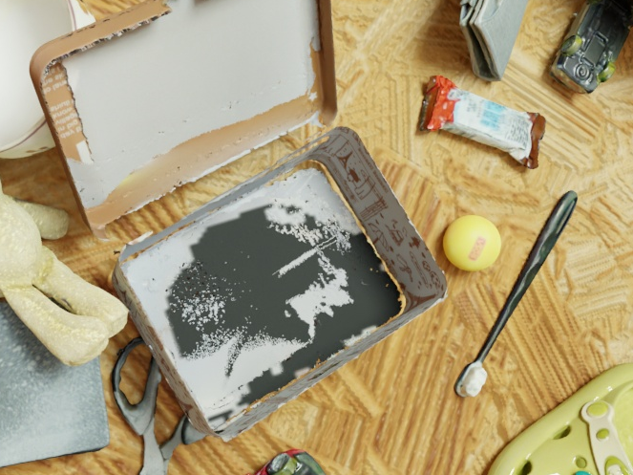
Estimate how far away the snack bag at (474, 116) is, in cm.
64.4
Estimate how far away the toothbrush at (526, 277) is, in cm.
65.3
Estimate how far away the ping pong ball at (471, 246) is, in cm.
62.8
